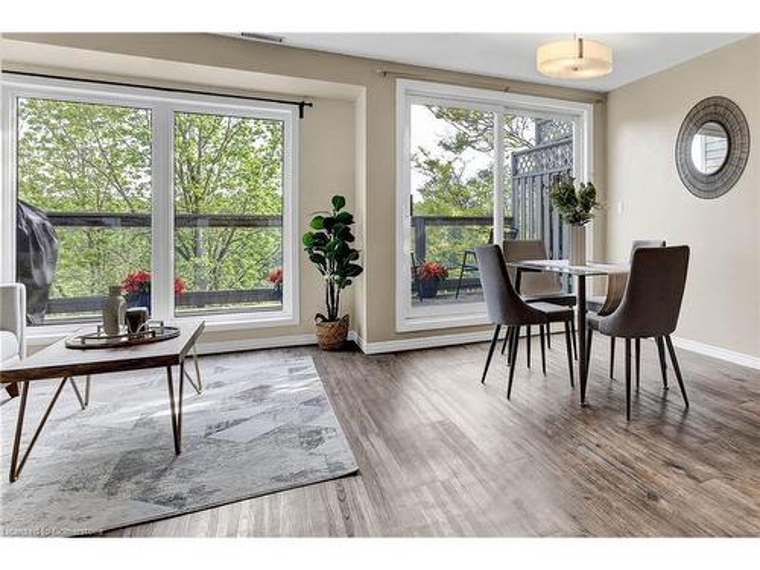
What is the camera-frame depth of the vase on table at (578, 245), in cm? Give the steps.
Edges: (577, 225), (576, 265)
Real size parallel to the image plane ≈ 29.8 cm
Size in the image = √((577 - 576)² + (265 - 225)²) = 40 px
Focal length ≈ 440 px
Depth = focal length · real size / size in the image = 440 · 29.8 / 40 = 327.8 cm
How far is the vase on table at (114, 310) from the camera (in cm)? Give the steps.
Edges: (117, 285), (110, 335)
Real size parallel to the image plane ≈ 27.2 cm
Size in the image = √((117 - 110)² + (335 - 285)²) = 50 px
Depth = focal length · real size / size in the image = 440 · 27.2 / 50 = 239.4 cm
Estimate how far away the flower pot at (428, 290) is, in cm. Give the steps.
Edges: (416, 283), (440, 283)
Real size parallel to the image plane ≈ 23.8 cm
Size in the image = 440 - 416 = 24 px
Depth = focal length · real size / size in the image = 440 · 23.8 / 24 = 436.3 cm
